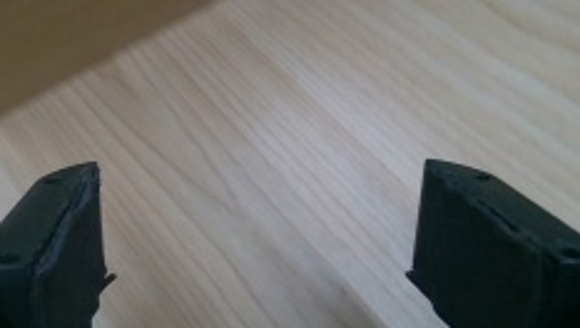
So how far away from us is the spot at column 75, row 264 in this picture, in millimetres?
74 mm.
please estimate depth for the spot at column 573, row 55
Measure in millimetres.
169 mm.
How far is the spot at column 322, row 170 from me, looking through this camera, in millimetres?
137 mm.
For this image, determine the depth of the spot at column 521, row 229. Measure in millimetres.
75 mm.
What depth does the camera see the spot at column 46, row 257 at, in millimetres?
63 mm.
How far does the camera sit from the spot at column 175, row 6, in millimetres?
153 mm.
